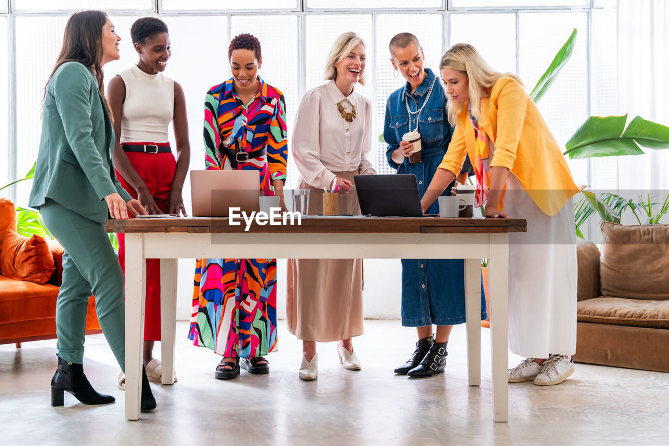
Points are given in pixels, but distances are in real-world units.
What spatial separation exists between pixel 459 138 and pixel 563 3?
122 inches

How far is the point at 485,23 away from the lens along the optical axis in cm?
521

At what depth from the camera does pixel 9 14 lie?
5.09 metres

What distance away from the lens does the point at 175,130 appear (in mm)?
3027

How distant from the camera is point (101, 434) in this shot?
7.05 feet

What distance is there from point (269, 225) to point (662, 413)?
5.65 feet

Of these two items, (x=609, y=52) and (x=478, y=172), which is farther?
(x=609, y=52)

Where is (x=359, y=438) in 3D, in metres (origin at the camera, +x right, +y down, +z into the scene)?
(0.09, 0.75, 2.15)

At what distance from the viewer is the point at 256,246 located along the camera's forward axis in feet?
7.08

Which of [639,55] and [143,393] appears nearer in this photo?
[143,393]

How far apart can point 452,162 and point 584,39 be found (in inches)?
123

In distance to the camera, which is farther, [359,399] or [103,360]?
[103,360]

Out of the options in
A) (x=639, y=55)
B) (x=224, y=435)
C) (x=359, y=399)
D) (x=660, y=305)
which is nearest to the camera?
(x=224, y=435)

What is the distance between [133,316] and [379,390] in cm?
116

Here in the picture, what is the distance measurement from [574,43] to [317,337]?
3184mm

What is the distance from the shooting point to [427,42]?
17.0 ft

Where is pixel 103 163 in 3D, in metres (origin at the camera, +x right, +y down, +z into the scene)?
(-0.86, -0.22, 2.27)

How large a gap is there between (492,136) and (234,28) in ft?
10.5

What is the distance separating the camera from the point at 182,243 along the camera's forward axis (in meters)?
2.17

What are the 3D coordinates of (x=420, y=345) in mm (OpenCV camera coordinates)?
(433, 622, 3129)

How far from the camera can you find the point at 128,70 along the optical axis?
2889 millimetres

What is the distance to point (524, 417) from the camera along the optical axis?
7.80ft

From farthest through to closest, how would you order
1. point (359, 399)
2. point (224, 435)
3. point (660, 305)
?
point (660, 305) → point (359, 399) → point (224, 435)
